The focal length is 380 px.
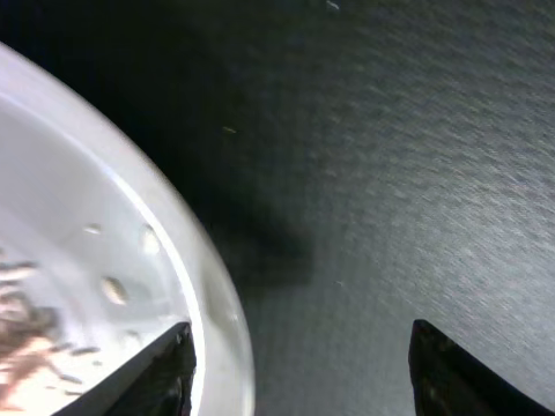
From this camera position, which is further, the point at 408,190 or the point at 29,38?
the point at 408,190

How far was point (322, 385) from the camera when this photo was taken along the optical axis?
0.424 ft

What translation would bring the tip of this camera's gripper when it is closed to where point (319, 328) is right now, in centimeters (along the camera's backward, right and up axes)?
(-2.8, 0.8, -0.6)

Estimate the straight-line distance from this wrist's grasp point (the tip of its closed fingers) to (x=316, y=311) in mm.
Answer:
27

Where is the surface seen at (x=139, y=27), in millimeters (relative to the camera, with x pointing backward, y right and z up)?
(-92, -33, 43)

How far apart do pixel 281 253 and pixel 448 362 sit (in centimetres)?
5.7

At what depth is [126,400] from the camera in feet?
0.206

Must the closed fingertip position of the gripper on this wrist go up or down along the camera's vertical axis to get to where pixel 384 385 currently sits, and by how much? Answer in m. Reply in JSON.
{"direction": "down", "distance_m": 0.031}

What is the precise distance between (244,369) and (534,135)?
11.6 cm

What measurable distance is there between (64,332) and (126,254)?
28mm

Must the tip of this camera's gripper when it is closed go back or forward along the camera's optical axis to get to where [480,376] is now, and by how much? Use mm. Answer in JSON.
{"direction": "back", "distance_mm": 32}

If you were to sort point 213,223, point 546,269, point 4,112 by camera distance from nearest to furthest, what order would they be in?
point 4,112 < point 213,223 < point 546,269

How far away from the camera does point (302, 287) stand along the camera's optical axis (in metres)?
0.118

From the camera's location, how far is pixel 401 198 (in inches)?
4.49

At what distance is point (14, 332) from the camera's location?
0.100 metres

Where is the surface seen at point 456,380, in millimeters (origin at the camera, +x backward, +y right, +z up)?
(-65, 32, -31)

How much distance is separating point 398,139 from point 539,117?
0.160 ft

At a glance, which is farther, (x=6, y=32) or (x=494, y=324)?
(x=494, y=324)

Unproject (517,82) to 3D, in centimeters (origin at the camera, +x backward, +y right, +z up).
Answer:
(-10.9, 7.3, 3.8)

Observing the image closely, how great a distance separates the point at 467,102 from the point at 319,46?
0.048 metres

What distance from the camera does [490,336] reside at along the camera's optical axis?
13.5cm

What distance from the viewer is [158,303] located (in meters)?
0.100

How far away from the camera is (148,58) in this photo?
9.4 centimetres

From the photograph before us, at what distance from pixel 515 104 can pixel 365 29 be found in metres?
0.054

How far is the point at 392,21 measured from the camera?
0.326 feet

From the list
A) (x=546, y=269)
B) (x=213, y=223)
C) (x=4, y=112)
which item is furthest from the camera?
(x=546, y=269)

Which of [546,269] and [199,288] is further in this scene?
[546,269]
